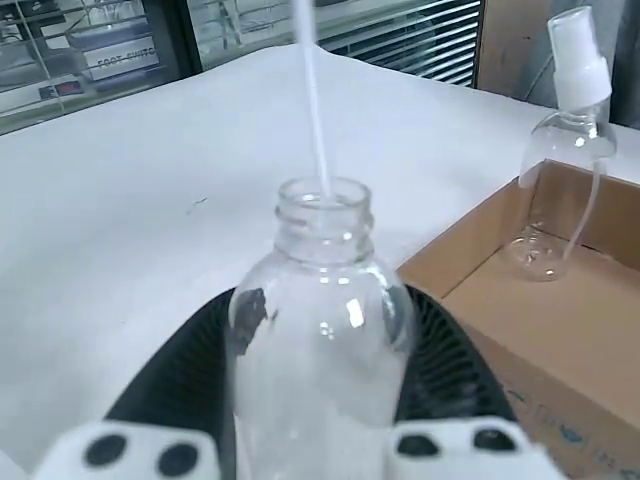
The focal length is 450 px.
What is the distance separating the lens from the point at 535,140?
24.7 centimetres

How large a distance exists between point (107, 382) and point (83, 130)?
37.9 centimetres

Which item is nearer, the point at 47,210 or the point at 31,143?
the point at 47,210

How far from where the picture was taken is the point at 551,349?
24.1cm

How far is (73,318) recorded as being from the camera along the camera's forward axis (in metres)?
0.28

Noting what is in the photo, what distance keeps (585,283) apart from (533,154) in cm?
8.9

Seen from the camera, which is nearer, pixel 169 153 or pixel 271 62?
pixel 169 153

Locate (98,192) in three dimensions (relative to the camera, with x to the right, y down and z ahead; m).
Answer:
(-0.208, -0.043, 0.406)

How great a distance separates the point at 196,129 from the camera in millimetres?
504

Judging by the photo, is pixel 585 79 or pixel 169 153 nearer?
pixel 585 79

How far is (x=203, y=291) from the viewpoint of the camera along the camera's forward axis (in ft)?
0.98

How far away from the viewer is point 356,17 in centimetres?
82.0

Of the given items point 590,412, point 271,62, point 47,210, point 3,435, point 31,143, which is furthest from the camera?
point 271,62

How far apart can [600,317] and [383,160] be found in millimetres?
227

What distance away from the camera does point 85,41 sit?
606mm

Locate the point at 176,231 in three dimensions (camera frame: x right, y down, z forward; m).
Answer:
(-0.120, -0.007, 0.352)

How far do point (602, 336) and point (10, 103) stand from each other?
0.70 meters

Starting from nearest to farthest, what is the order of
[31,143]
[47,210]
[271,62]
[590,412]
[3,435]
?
[590,412], [3,435], [47,210], [31,143], [271,62]

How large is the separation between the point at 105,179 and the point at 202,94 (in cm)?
22.0

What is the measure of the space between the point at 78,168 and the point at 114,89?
10.13 inches

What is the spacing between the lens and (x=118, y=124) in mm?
529

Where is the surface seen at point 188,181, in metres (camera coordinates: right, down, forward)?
(-0.129, -0.054, 0.412)

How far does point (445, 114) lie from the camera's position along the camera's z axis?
491 mm
